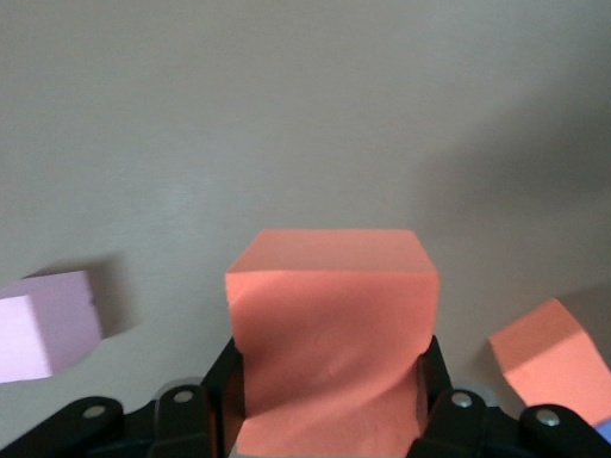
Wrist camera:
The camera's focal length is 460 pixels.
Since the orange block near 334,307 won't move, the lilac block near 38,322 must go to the right in the image to meet it.
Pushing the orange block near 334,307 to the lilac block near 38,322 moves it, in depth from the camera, farther
